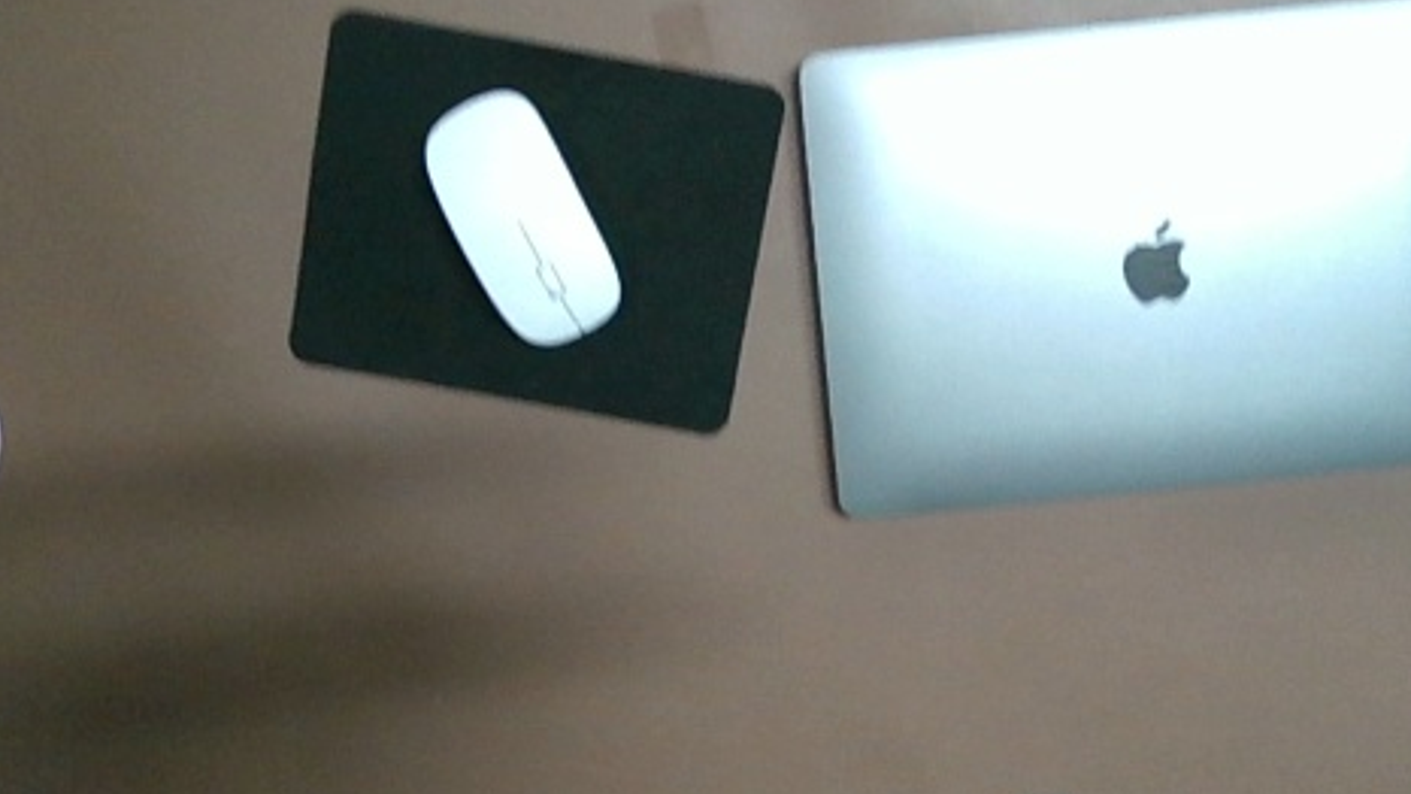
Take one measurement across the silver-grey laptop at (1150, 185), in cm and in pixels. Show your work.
True size: about 20.9 cm
Opposite edges: (1135, 24), (1180, 483)
Size in pixels = sqrt((1180 - 1135)^2 + (483 - 24)^2) = 461 px
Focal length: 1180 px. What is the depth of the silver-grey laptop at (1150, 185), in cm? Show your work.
Depth = focal length * true size / size in pixels = 1180 * 20.9 / 461 = 53.5 cm
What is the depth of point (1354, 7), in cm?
51.4
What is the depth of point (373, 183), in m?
0.531
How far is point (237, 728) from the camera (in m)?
0.572
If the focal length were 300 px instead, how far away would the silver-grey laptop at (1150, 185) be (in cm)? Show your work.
Depth = focal length * true size / size in pixels = 300 * 20.9 / 461 = 13.6 cm
